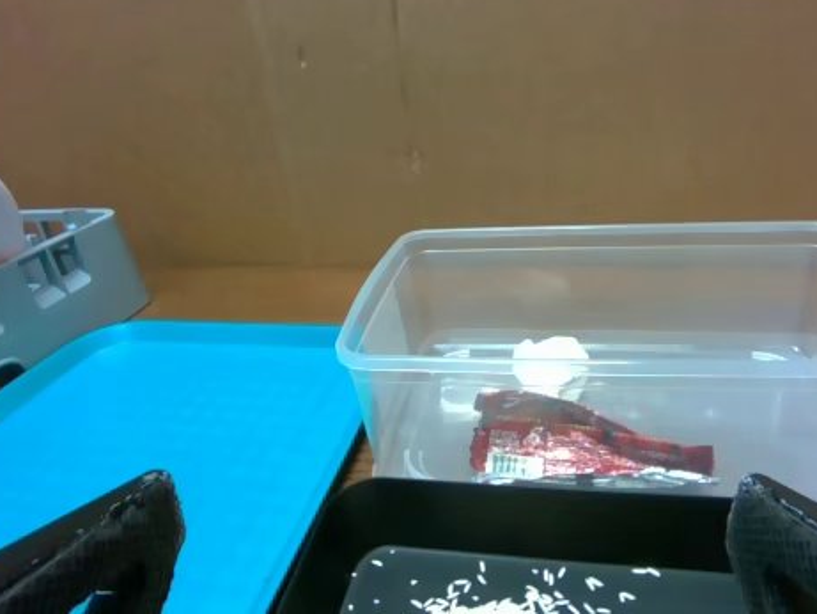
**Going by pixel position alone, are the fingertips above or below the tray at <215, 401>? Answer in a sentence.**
In the picture, the fingertips are below the tray at <215, 401>.

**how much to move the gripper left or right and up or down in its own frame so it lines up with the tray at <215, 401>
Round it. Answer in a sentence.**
The gripper should go 18 cm left and 19 cm down.

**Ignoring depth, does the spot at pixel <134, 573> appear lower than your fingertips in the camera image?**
Yes.

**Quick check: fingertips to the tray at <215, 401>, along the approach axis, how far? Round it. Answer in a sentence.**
The tray at <215, 401> is 29 cm ahead.

